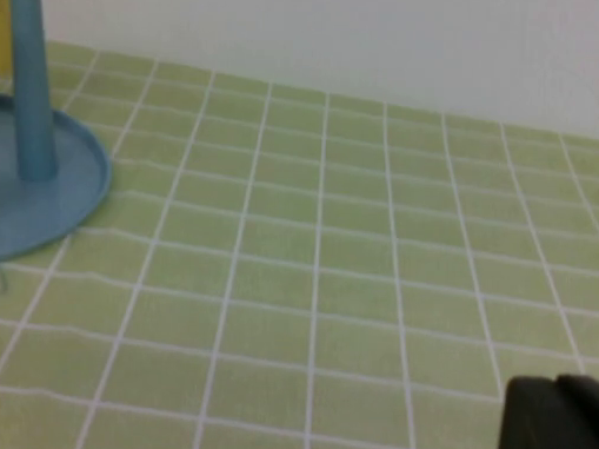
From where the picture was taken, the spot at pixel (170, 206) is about 17.6 inches away.
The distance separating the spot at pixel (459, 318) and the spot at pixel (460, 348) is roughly 0.9 inches.
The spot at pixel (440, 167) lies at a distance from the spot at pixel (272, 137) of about 5.1 inches.
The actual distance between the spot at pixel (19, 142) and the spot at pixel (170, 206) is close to 3.9 inches.
